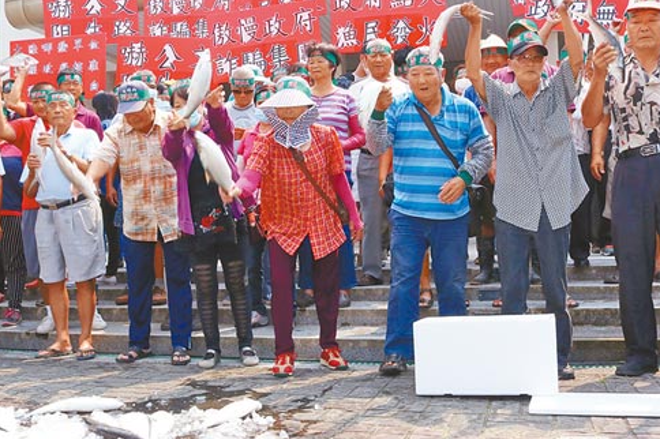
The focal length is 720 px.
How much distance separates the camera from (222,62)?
938 centimetres

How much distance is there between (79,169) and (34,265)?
1.18 metres

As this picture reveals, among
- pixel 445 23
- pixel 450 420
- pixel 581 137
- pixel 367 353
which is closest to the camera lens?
pixel 450 420

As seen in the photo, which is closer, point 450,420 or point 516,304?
point 450,420

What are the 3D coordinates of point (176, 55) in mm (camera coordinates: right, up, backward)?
(-2126, 2276, -9841)

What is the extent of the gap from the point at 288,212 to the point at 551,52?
33.4ft

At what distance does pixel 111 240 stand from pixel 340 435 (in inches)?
188

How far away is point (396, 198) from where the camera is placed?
5.19m

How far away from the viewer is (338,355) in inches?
211

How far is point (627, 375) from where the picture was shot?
4.78 meters

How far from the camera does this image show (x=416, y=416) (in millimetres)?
3982

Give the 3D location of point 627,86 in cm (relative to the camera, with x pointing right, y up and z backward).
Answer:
(193, 86, -478)

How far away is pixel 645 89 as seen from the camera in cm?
471

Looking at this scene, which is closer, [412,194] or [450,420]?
[450,420]

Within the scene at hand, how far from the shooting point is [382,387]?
15.4 ft

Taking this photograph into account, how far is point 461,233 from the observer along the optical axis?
16.7 feet

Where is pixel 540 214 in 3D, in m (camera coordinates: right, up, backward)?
(1.40, 0.03, -4.86)

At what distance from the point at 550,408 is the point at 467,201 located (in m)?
1.71

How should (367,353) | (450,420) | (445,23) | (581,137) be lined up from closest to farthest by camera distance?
(450,420) → (445,23) → (367,353) → (581,137)

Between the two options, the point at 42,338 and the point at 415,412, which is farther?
the point at 42,338

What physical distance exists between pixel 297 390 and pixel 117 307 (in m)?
3.04

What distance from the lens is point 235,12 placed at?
376 inches

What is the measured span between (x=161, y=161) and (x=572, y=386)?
349cm
